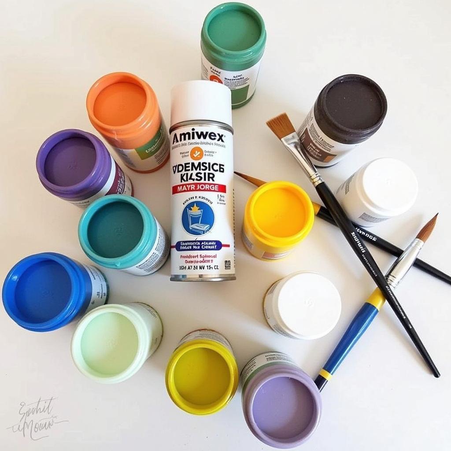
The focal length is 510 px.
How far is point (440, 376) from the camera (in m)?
0.363
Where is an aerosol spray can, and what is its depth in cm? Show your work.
Pixel: (202, 182)
Edges: (201, 79), (203, 280)
Span in the image = sqrt((203 - 201)^2 + (280 - 79)^2) = 201 px
True span ≈ 13.3 cm
Depth = focal length * true span / span in the image = 510 * 13.3 / 201 = 33.7 cm
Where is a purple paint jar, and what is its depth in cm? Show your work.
Pixel: (79, 168)
Edges: (38, 150), (132, 193)
Span in the image = sqrt((132 - 38)^2 + (193 - 150)^2) = 103 px
True span ≈ 6.9 cm
Depth = focal length * true span / span in the image = 510 * 6.9 / 103 = 34.2 cm
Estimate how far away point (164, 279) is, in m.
0.370
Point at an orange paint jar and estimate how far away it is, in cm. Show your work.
Pixel: (129, 120)
Edges: (103, 76), (158, 168)
Span in the image = sqrt((158 - 103)^2 + (168 - 76)^2) = 107 px
True span ≈ 7.2 cm
Depth = focal length * true span / span in the image = 510 * 7.2 / 107 = 34.3 cm
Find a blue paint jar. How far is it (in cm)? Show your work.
Pixel: (51, 290)
Edges: (2, 297), (107, 283)
Span in the image = sqrt((107 - 2)^2 + (297 - 283)^2) = 106 px
True span ≈ 6.9 cm
Depth = focal length * true span / span in the image = 510 * 6.9 / 106 = 33.2 cm
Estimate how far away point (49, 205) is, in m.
0.380
